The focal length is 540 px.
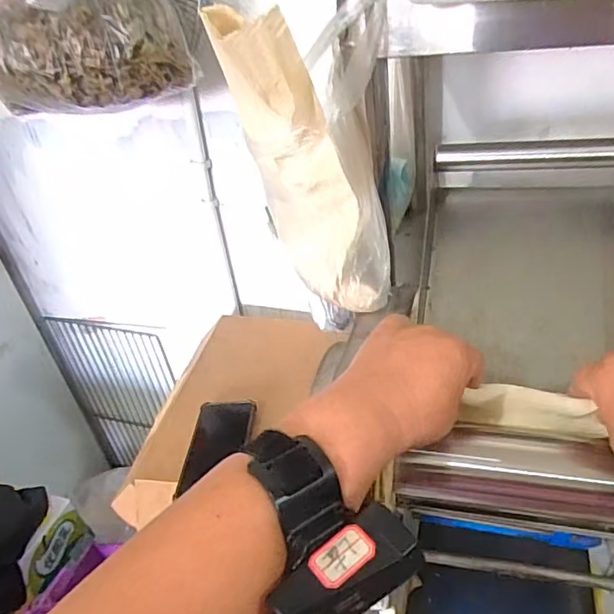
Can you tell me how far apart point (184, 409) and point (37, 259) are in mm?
560

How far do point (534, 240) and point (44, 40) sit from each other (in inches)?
22.02

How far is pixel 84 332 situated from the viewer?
3.959 ft

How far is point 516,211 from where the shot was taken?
19.54 inches

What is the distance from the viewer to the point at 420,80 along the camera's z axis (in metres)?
0.686

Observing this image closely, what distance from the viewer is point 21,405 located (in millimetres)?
1170

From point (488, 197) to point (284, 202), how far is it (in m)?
0.200

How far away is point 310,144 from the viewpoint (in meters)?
0.425

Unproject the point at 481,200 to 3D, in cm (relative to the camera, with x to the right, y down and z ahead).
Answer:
(16.7, -10.0, 51.4)

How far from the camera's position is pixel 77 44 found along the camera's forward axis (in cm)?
63.5

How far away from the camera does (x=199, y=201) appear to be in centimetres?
91.5

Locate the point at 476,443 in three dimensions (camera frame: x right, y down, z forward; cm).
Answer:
(12.6, 10.1, 38.5)

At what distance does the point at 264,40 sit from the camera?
1.211 ft

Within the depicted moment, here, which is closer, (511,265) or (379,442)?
(379,442)

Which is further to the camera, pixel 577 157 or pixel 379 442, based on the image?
pixel 577 157

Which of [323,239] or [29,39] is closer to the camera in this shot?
[323,239]

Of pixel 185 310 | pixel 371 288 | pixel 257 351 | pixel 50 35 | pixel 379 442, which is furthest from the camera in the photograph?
pixel 185 310

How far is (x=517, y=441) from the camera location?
0.377 m

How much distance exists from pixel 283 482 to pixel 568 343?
285mm

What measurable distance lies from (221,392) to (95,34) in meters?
0.480

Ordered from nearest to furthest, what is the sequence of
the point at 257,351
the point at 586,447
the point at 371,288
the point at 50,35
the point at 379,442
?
the point at 379,442 < the point at 586,447 < the point at 371,288 < the point at 50,35 < the point at 257,351

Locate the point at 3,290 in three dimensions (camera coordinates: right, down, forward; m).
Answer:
(-0.592, -0.028, 1.126)

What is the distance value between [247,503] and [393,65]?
55.1 cm
